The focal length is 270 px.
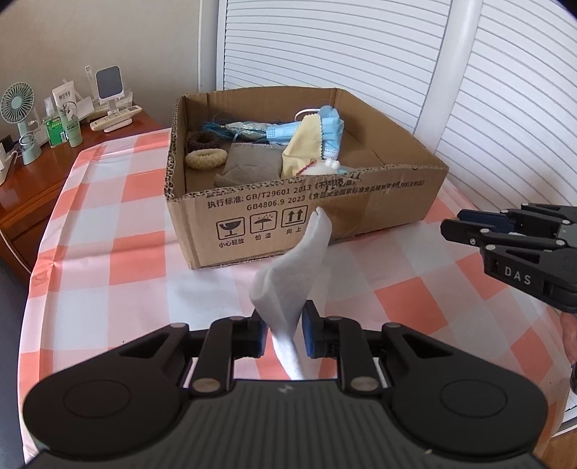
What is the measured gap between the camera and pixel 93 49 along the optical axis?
0.48 m

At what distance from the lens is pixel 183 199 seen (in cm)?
15.3

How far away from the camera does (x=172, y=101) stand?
807mm

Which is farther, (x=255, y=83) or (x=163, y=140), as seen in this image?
(x=255, y=83)

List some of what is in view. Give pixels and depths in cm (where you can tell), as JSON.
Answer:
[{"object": "green bottle", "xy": [56, 128]}, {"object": "white remote control", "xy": [115, 117], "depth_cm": 48.2}]

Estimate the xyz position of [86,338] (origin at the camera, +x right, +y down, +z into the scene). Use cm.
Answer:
(-15.2, 7.5, 15.5)

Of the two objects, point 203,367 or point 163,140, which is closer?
point 203,367

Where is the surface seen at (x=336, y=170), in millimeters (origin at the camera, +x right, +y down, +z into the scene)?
(43, -58, 214)

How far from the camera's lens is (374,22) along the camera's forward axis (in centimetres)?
37.2

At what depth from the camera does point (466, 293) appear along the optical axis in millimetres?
214

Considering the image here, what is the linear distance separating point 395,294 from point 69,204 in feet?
1.20

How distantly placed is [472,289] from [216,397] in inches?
10.26

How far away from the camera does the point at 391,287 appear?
21.7cm

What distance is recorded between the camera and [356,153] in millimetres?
321

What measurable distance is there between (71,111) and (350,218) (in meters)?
0.60

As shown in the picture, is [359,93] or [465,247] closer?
[465,247]

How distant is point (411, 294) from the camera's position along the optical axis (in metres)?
0.21

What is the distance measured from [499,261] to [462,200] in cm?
24.1
